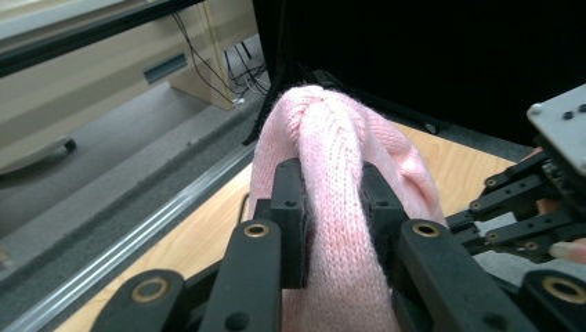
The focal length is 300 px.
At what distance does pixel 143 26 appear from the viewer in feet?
3.828

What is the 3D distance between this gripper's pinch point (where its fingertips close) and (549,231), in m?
0.184

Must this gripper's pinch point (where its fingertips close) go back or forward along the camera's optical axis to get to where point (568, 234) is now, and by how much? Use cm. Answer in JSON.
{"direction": "forward", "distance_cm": 7.6}

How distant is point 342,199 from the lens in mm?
84

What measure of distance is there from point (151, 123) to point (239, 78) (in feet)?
2.021

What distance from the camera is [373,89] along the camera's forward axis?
1521 mm

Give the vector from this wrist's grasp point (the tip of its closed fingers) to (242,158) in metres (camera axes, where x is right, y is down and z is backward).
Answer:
(-0.248, -0.044, -1.295)

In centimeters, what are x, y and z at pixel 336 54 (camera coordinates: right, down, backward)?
(22.0, -56.9, -152.8)

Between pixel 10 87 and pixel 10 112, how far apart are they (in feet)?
0.263

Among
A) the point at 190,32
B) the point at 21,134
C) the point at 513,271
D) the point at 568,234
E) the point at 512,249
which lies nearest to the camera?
the point at 568,234

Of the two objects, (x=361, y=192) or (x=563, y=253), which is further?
(x=563, y=253)

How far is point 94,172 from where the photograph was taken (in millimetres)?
1410

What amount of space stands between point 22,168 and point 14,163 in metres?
0.126

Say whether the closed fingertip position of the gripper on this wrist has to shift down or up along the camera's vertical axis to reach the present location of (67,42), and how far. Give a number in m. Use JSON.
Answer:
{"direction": "up", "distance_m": 0.306}

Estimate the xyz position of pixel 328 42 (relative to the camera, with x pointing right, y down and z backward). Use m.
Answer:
(0.176, -0.626, -1.512)

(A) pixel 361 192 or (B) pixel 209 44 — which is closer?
(A) pixel 361 192

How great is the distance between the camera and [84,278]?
3.359ft

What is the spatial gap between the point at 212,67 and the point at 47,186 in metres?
0.942

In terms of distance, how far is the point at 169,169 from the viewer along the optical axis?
138.4cm

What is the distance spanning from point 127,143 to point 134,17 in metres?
0.884

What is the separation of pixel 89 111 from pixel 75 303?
685 mm

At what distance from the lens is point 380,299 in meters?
0.073

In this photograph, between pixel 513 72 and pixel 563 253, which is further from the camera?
pixel 513 72

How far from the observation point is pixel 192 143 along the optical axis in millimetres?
1509

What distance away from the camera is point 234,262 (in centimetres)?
6.1

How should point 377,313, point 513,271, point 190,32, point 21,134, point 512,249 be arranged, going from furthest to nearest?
point 190,32
point 21,134
point 513,271
point 512,249
point 377,313

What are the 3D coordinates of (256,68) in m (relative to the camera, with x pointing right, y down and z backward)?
(-0.250, -0.657, -2.018)
